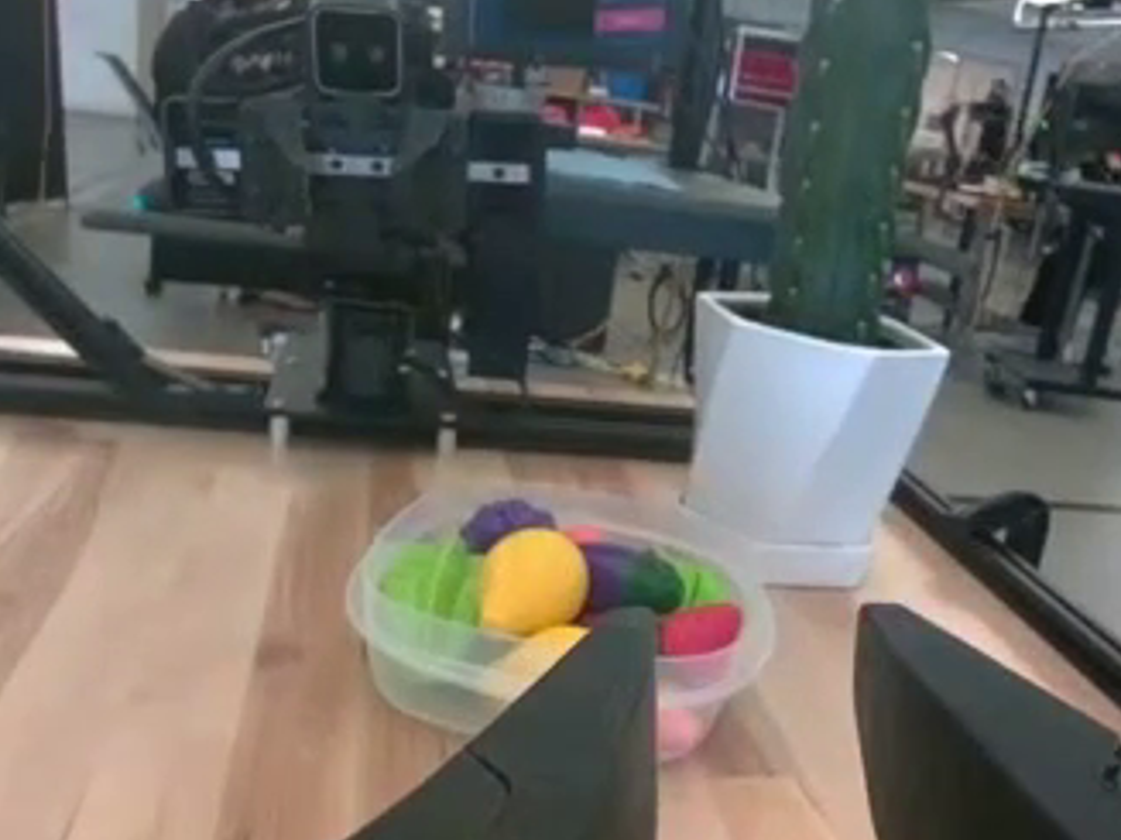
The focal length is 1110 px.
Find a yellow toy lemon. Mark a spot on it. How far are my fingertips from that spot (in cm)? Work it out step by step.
Where the fingertips would meet: pixel (760, 643), depth ≈ 10.9 cm
Yellow toy lemon: pixel (536, 567), depth ≈ 44.0 cm
Forward = object depth - fingertip depth = 44.0 - 10.9 = 33.1 cm
Right of the fingertips ≈ -5.6 cm
Down from the fingertips ≈ 2.6 cm
Straight-line distance = √(forward² + right² + down²) = √(33.1² + (-5.6)² + 2.6²) = 33.7 cm
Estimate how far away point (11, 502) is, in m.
0.567
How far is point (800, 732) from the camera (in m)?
0.476
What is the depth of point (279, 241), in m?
1.051
